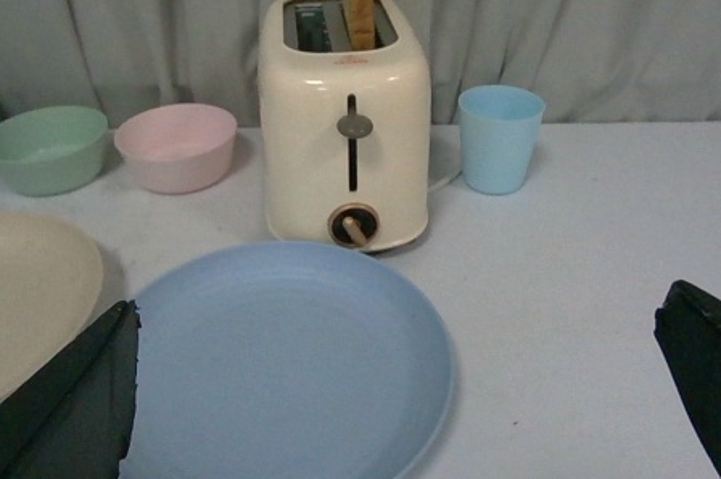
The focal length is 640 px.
Of the cream toaster and the light blue cup, the smaller one in real life is the light blue cup.
Moving the blue plate @ (296, 372) over to the light blue cup requires a horizontal shift in the frame to the right.
To place the cream toaster at the light blue cup, the robot would have to move it horizontally to the right in the image.
depth from camera, the light blue cup vs the blue plate @ (296, 372): farther
For the blue plate @ (296, 372) versus the light blue cup in the camera frame, the vertical direction is down.
The answer for where the cream toaster is vertically in the image relative to the blue plate @ (296, 372) is up.
